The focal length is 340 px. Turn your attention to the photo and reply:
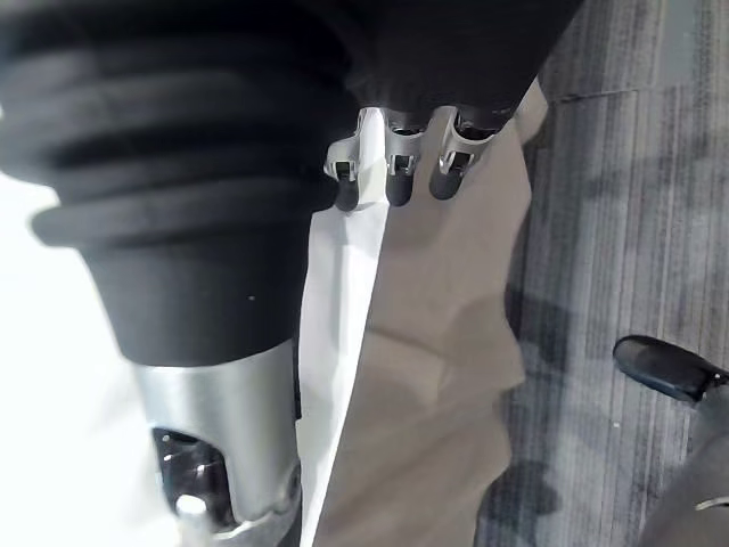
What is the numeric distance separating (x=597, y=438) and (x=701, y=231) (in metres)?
0.334

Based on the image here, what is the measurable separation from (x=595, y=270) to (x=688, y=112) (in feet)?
0.858

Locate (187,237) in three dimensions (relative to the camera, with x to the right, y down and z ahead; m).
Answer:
(-0.022, -0.006, 0.045)

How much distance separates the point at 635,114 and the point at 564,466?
0.566 m

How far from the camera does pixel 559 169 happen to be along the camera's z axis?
1.925ft

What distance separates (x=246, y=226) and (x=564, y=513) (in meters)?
0.701

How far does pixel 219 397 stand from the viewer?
0.051m

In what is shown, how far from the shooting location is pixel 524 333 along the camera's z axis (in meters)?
0.594

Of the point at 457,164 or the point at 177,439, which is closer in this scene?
the point at 177,439

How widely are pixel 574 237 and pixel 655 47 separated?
12.45 inches

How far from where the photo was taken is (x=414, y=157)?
0.485ft

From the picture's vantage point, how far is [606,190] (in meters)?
0.546

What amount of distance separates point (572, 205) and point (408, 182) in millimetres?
537

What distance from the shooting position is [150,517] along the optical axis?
0.116m

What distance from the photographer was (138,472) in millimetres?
116

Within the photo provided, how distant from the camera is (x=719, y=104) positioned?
0.473 meters

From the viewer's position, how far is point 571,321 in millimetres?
557

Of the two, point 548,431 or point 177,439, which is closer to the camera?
point 177,439

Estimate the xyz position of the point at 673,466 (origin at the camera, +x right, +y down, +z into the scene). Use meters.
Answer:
(0.440, 0.249, 0.466)

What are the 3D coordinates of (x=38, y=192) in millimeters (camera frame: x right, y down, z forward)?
(-109, -33, 116)

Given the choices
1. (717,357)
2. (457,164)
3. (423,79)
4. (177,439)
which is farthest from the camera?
(717,357)

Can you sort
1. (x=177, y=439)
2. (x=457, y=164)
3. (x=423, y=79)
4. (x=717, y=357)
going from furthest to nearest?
(x=717, y=357), (x=457, y=164), (x=423, y=79), (x=177, y=439)

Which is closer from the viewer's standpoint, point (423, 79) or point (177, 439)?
point (177, 439)
